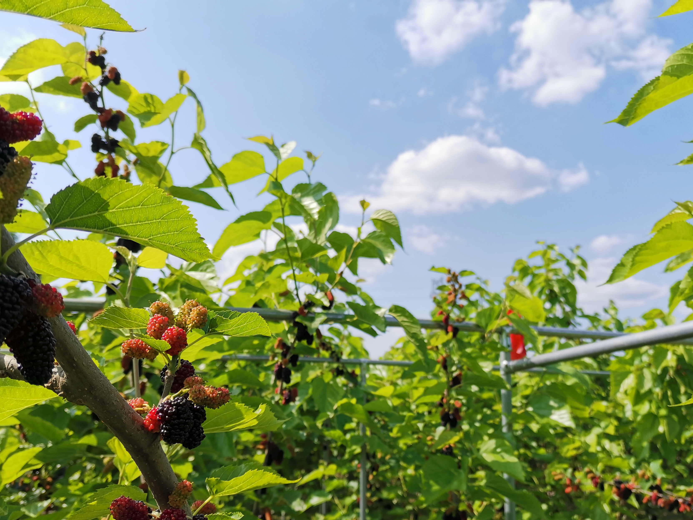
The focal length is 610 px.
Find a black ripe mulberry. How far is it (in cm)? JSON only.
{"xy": [33, 348], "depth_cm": 23.5}
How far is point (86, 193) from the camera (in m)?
0.253
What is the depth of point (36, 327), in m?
0.235
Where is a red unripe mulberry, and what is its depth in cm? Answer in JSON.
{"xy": [14, 125], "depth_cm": 24.3}
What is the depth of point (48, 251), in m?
0.297
